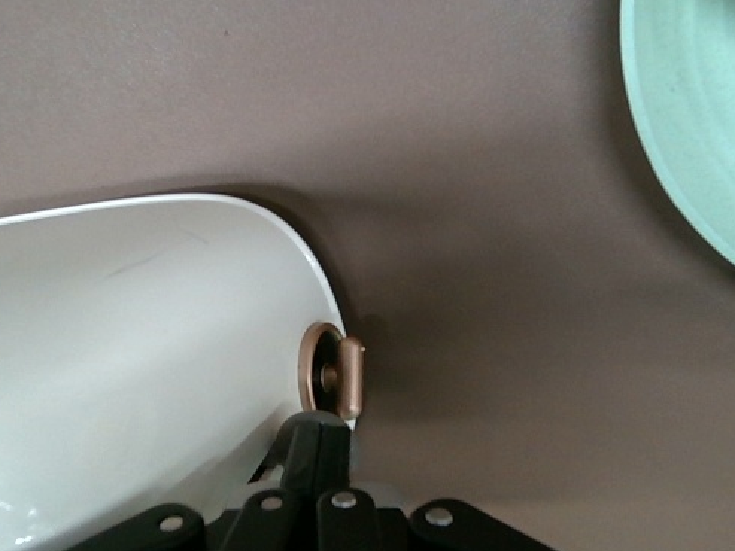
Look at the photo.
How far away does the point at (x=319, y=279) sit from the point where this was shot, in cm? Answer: 21.7
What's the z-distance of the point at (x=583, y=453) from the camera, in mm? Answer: 237
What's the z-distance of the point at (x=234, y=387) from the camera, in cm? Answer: 15.6
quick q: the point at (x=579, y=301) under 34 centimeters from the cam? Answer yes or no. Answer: yes
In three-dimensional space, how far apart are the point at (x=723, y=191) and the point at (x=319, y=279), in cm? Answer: 13.7
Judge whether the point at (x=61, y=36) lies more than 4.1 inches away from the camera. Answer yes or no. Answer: yes
